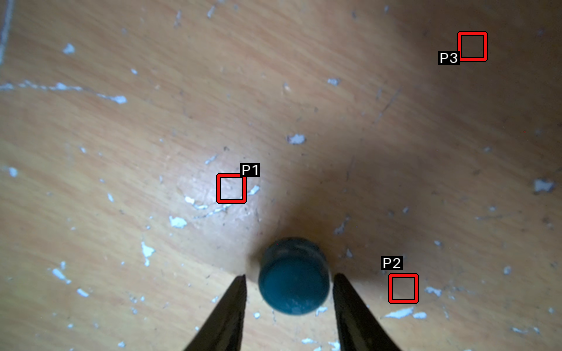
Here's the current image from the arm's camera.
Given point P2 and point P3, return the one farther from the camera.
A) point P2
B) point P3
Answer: A)
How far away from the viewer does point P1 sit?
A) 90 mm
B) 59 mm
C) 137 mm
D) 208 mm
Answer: A)
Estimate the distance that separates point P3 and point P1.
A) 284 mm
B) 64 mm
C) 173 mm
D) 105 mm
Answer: D)
